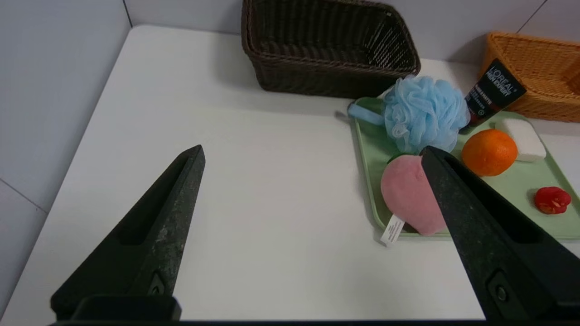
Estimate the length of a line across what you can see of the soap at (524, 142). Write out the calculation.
Physical size ≈ 8.9 cm
Endpoints: (508, 118), (536, 160)
Size in pixels = √((536 - 508)² + (160 - 118)²) = 50 px
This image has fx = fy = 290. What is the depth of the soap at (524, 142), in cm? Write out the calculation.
Depth = focal length × physical size / size in pixels = 290 × 8.9 / 50 = 51.6 cm
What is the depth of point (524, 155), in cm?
50.9
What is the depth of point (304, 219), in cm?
40.9
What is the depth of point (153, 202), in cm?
8.8
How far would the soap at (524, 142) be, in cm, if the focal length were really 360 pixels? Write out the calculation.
Depth = focal length × physical size / size in pixels = 360 × 8.9 / 50 = 64.1 cm
